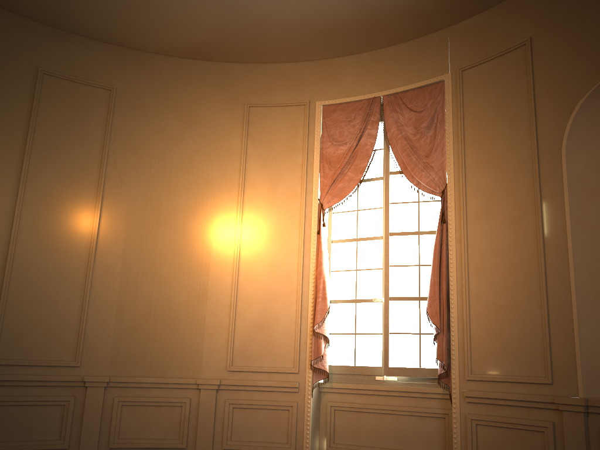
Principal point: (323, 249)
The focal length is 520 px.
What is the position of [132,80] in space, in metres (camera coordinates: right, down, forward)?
(-2.01, -1.77, 5.45)

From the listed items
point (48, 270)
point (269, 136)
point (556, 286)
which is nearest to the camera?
point (556, 286)

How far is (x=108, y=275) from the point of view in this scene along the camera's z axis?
500 cm

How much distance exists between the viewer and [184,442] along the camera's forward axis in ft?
15.8

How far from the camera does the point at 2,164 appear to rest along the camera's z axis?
186 inches

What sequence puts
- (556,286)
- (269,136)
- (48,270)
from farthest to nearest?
1. (269,136)
2. (48,270)
3. (556,286)

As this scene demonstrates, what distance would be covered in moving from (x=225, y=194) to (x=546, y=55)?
3214 mm

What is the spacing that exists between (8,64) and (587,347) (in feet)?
18.2

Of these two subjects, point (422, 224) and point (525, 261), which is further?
point (422, 224)

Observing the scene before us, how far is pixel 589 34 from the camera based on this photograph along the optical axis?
392 centimetres

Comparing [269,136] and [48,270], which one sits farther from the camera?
[269,136]

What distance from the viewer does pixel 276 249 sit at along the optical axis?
17.1ft

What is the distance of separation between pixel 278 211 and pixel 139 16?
228 centimetres

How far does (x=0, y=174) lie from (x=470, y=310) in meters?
4.33

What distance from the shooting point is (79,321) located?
4.83 m

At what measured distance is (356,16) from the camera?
4.89 meters

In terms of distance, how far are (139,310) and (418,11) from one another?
386 centimetres

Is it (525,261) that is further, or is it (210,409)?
(210,409)

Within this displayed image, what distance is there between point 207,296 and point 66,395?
152 centimetres

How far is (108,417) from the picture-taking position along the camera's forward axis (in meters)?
4.76

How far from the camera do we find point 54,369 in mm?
4675

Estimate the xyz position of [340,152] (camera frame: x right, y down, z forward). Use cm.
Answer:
(17, -98, 525)

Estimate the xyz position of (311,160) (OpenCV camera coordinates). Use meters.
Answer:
(-0.13, -0.92, 5.37)
